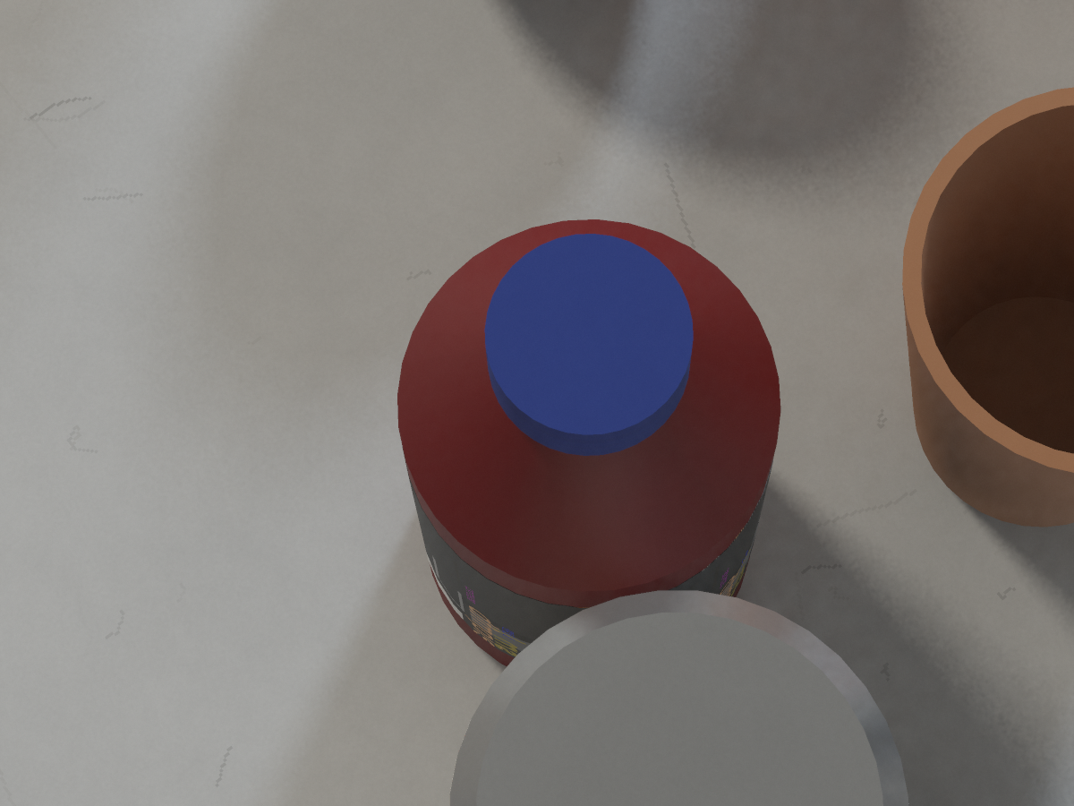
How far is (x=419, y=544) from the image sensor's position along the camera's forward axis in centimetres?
60.5

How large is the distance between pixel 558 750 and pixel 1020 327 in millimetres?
173

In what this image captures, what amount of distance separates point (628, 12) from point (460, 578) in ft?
0.453

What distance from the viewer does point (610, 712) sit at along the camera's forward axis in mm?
474

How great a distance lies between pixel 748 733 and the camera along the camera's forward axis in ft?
1.551

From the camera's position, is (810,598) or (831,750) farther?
(810,598)

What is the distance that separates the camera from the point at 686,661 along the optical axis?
0.475m

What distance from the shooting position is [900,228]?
618mm

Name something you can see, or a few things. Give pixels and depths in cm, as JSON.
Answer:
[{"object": "bottle", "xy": [584, 427], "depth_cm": 47.2}]

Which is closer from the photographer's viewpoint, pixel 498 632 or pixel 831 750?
pixel 831 750

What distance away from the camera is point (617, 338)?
47.5 centimetres

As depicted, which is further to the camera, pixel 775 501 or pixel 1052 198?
pixel 775 501

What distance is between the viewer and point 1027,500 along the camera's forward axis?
566mm

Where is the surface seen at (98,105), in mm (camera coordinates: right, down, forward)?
(-83, -56, 626)

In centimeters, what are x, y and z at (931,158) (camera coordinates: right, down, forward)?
(7.4, -4.6, 62.1)

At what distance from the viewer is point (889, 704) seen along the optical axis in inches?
23.47

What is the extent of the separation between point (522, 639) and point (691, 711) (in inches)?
3.58

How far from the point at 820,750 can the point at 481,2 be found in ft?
0.684
